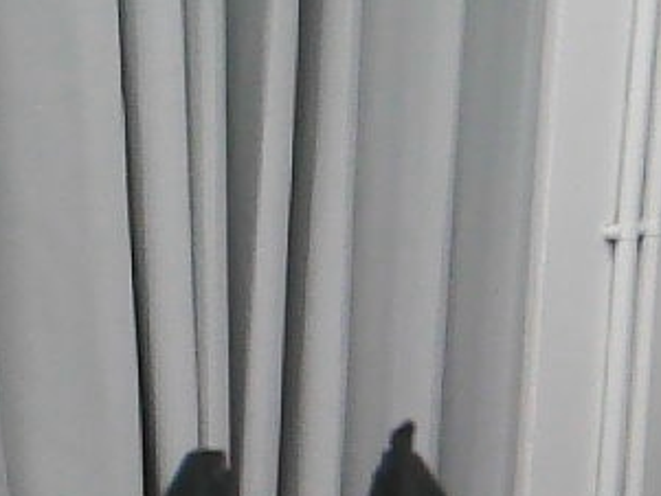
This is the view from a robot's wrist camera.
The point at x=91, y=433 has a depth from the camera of 0.748 m.
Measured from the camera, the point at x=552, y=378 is 1.057 m away.
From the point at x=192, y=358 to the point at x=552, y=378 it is 0.421 m.
